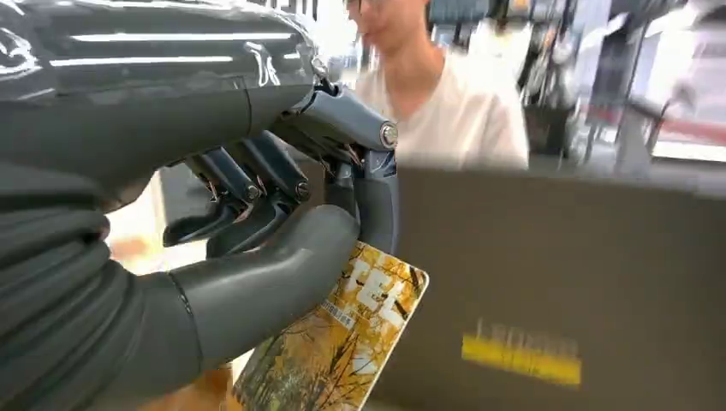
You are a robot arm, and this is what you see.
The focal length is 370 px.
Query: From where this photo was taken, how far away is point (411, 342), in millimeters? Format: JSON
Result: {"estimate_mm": 279}
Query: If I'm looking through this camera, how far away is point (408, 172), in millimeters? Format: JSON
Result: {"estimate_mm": 207}
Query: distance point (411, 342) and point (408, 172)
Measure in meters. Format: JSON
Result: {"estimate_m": 0.142}
